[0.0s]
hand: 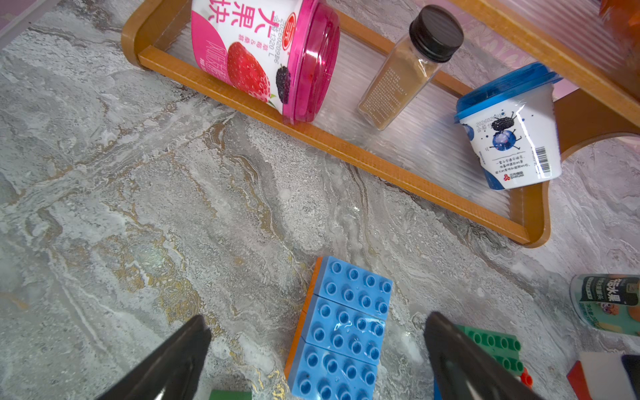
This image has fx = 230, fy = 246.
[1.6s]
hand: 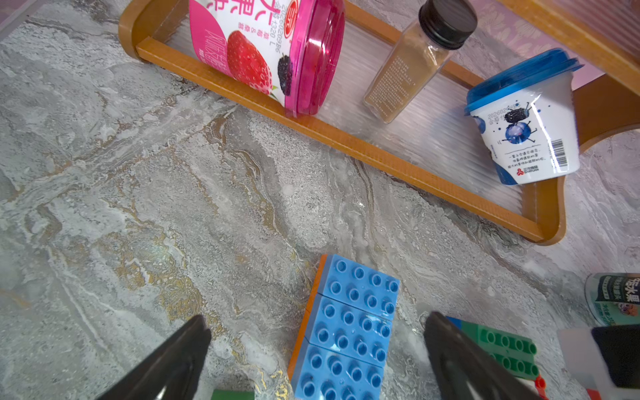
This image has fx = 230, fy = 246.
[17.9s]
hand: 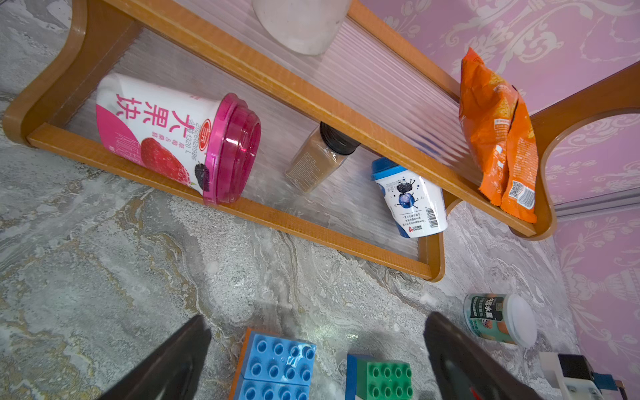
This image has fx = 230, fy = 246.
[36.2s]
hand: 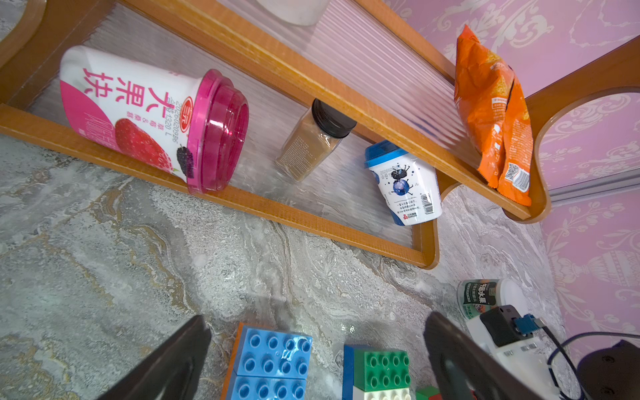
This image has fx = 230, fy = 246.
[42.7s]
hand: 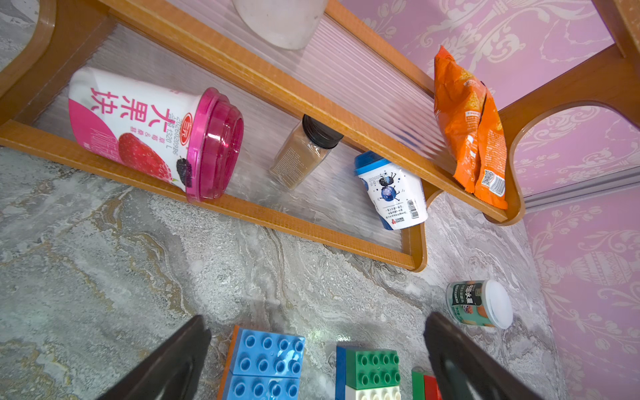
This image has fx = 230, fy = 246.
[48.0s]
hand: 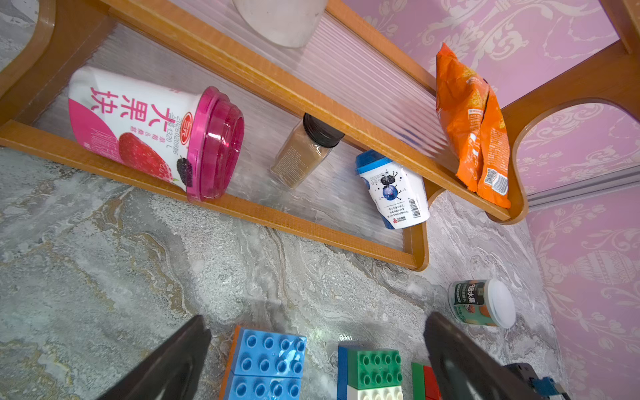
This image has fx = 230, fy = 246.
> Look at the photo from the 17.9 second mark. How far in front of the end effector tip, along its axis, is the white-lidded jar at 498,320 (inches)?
6.4 inches.
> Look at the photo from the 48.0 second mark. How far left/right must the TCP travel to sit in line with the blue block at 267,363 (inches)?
1.8 inches to the left.
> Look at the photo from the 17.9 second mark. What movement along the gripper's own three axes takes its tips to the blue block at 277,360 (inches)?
1.5 inches to the left, then 5.0 inches down, then 2.2 inches forward.
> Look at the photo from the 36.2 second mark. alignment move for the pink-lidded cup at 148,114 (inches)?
4.7 inches to the left, then 2.6 inches up.
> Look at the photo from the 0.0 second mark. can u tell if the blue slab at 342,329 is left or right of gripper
Right.
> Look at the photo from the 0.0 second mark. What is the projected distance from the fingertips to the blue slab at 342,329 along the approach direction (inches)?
2.1 inches.
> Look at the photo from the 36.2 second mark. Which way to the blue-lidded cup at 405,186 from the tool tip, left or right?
Right.
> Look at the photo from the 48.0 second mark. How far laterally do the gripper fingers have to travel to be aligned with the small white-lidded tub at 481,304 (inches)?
10.2 inches to the right.
